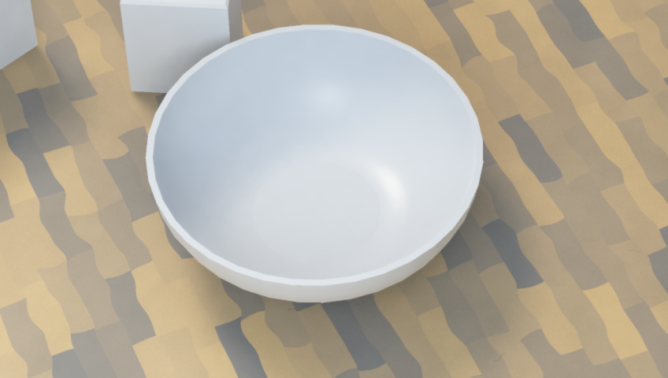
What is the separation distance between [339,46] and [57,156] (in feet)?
0.45

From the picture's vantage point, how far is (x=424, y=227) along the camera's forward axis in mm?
976

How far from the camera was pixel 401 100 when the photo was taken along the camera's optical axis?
1.00m

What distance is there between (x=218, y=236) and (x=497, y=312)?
0.13 m

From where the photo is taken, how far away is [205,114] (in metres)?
1.00

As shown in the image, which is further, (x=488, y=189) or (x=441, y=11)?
(x=441, y=11)

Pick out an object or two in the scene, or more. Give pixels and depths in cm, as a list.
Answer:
- block (174, 37): 100.9 cm

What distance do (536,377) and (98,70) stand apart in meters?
0.26

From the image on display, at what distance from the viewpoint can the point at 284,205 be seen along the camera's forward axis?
994 mm

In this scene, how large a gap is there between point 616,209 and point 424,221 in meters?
0.09

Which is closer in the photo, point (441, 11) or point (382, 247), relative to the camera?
point (382, 247)

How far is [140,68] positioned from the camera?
3.370ft

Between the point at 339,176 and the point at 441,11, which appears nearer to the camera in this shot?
the point at 339,176

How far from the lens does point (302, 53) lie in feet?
3.31

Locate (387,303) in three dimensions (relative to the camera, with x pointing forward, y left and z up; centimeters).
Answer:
(96.5, -2.3, -4.9)

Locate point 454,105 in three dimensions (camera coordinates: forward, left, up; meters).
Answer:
(0.981, -0.053, 0.037)

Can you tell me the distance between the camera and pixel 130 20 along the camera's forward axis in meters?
1.00

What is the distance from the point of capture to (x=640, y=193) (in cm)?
100.1
